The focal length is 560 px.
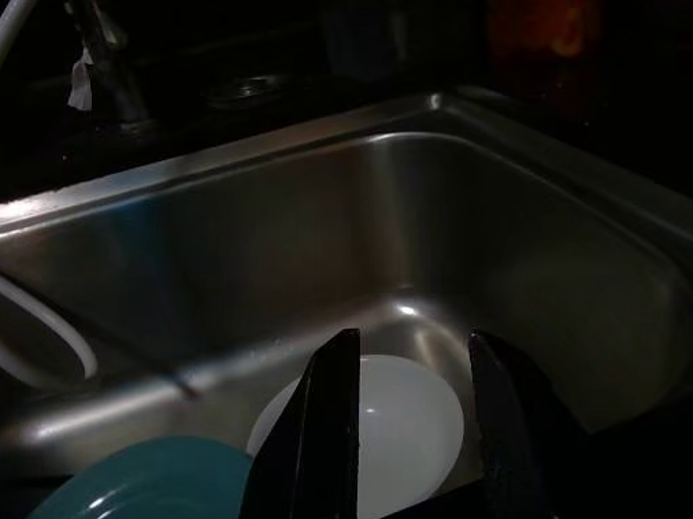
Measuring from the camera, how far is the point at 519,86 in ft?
1.338

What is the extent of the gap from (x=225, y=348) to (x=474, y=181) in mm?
267

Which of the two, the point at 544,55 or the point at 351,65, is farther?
the point at 351,65

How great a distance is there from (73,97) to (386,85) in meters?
0.258

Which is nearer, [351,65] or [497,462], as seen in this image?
[497,462]

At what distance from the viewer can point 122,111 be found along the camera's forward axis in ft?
1.524

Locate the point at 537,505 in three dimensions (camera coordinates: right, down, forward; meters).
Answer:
(0.021, 0.027, 0.059)

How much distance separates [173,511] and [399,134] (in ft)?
1.087

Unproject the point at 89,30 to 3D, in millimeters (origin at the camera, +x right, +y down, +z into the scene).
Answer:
(-184, -164, 402)

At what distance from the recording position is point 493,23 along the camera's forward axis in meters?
0.451

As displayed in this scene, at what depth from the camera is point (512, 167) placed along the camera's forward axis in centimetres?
36.6

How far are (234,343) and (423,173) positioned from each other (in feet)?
0.747

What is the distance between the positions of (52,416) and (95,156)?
223mm

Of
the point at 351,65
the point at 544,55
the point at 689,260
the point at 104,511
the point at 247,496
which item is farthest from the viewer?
the point at 351,65

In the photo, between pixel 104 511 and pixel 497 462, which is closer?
pixel 497 462

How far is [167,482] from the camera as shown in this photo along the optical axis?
1.252ft

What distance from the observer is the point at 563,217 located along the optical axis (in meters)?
0.321

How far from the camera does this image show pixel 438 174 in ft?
1.468

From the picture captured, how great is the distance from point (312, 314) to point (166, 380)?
143 millimetres

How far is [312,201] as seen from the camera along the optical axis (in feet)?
1.552

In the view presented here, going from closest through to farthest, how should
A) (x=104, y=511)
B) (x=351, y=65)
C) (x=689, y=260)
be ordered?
(x=689, y=260) → (x=104, y=511) → (x=351, y=65)

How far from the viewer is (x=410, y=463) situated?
383 mm

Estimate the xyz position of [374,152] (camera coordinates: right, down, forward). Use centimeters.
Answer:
(2.4, -9.1, 46.9)
